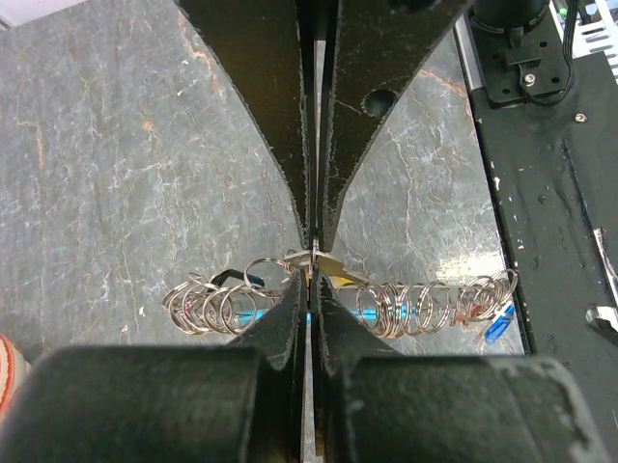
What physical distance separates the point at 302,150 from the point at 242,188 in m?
0.302

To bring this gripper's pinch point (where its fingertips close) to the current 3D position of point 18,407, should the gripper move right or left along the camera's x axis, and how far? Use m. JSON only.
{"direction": "left", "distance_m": 0.023}

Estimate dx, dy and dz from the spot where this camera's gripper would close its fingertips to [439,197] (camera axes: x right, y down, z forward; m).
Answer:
(0.113, -0.050, 0.188)

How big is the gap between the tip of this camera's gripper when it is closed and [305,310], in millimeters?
41

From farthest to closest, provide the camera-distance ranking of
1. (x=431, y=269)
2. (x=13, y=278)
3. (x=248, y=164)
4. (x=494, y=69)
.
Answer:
1. (x=13, y=278)
2. (x=248, y=164)
3. (x=494, y=69)
4. (x=431, y=269)

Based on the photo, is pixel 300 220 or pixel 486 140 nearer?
pixel 300 220

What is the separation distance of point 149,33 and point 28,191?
26.9 cm

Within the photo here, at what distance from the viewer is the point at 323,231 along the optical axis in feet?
0.467

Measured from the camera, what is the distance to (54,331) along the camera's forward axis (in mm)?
415

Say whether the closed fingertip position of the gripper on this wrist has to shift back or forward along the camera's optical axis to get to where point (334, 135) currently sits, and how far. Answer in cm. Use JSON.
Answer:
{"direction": "back", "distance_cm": 4.8}

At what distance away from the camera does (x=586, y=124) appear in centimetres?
31.4

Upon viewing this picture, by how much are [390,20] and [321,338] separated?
0.216ft

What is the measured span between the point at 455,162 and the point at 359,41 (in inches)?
11.72

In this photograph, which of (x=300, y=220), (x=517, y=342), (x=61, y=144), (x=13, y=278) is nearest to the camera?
(x=300, y=220)

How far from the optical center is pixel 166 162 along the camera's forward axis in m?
0.440

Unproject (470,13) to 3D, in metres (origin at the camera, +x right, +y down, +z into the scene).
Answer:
(0.152, -0.214, 0.366)

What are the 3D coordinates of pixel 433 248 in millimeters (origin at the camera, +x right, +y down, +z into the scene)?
(102, 14, 325)

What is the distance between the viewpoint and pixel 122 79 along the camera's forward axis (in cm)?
50.8

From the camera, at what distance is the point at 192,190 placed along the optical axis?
417 millimetres

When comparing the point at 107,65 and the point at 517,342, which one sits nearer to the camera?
the point at 517,342

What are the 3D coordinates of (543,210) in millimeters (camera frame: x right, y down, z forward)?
(187, -18, 307)

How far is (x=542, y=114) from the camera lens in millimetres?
329

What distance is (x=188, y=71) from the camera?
47.5cm

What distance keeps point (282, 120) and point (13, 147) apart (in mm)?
613

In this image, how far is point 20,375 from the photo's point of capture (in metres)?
0.374

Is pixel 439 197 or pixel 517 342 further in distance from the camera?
pixel 439 197

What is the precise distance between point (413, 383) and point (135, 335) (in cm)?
41.0
